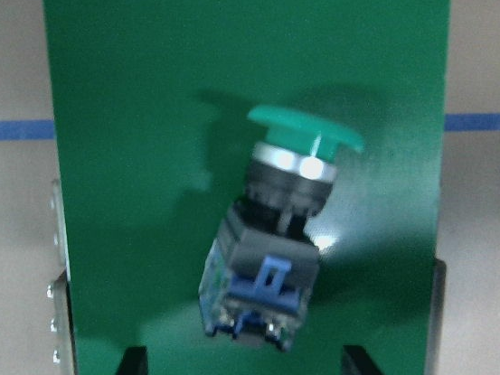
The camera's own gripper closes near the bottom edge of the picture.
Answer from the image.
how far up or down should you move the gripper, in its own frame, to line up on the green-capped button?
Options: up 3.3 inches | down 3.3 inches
up 3.3 inches
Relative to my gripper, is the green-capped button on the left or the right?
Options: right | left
right
